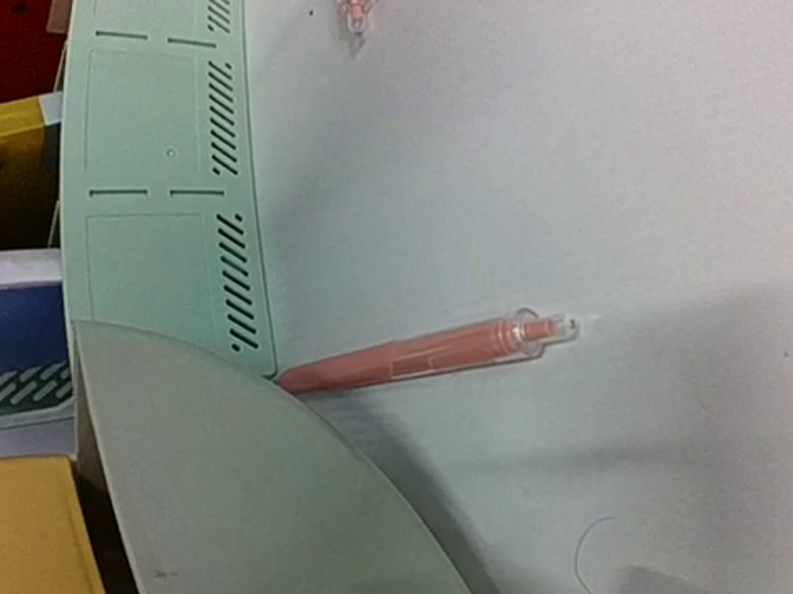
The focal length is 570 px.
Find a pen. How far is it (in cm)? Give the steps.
Pixel: (424, 353)
Edge pixels: (423, 335), (432, 374)
Span in the image = √((432 − 423)² + (374 − 335)²) = 40 px
True span ≈ 1.1 cm
Distance = focal length × true span / span in the image = 570 × 1.1 / 40 = 15.7 cm
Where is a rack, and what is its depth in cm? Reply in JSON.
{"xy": [156, 188], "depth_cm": 21.2}
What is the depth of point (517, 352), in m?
0.14
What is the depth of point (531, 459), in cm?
14.4
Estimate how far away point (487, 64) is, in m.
0.14
